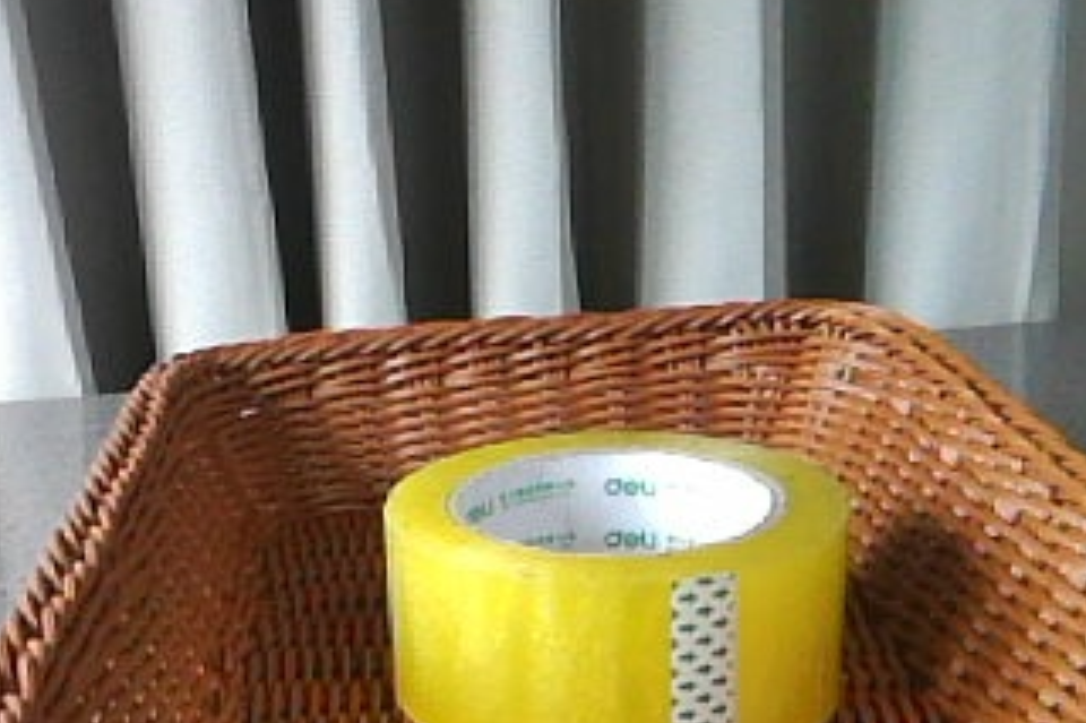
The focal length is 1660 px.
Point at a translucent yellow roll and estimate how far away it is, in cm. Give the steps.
Location: (612, 599)
Opposite edges: (391, 605), (839, 605)
Apparent size = 839 - 391 = 448 px
Real size ≈ 10.2 cm
Distance = focal length × real size / apparent size = 1660 × 10.2 / 448 = 37.8 cm
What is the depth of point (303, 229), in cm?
77.8
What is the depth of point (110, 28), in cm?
76.2
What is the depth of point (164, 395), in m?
0.507
